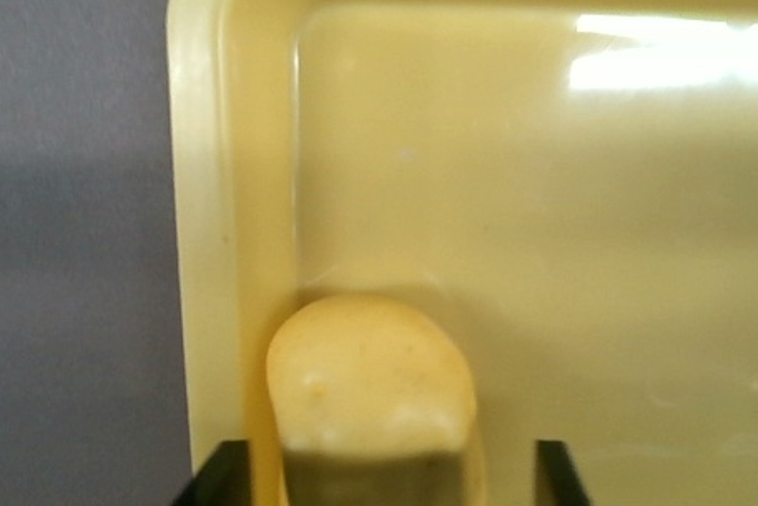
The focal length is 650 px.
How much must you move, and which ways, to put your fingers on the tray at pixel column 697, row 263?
Right 92 mm, then up 55 mm, then forward 41 mm.
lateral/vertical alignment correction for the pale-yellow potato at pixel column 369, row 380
Left 7 mm, then up 28 mm.
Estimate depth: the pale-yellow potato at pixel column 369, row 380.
171 mm.
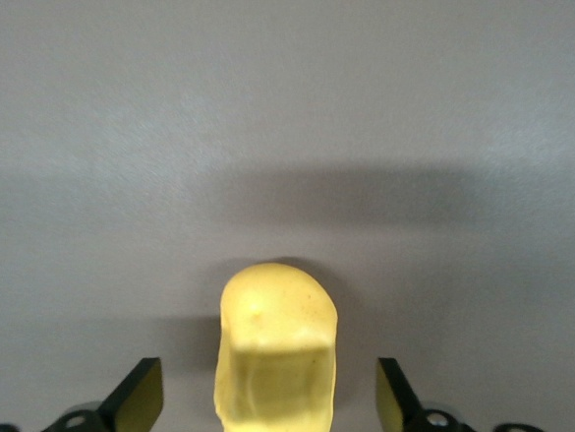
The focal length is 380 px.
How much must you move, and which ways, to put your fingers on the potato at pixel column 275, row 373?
Right 3 mm, then up 7 mm, then back 4 mm.
